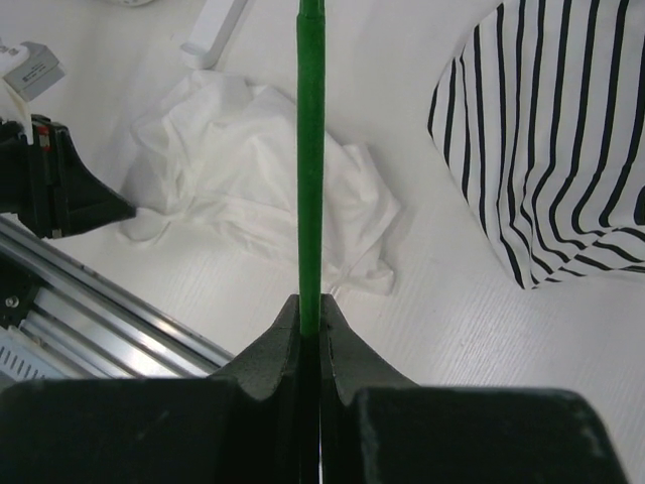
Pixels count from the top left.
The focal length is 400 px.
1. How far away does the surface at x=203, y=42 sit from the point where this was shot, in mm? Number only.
406
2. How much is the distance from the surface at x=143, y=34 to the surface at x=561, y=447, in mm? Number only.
535
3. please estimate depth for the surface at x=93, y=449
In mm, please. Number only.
30
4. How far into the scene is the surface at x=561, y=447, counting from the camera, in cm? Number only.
3.0
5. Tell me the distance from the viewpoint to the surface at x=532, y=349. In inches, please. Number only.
13.4
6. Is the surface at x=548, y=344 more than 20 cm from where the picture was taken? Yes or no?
Yes.
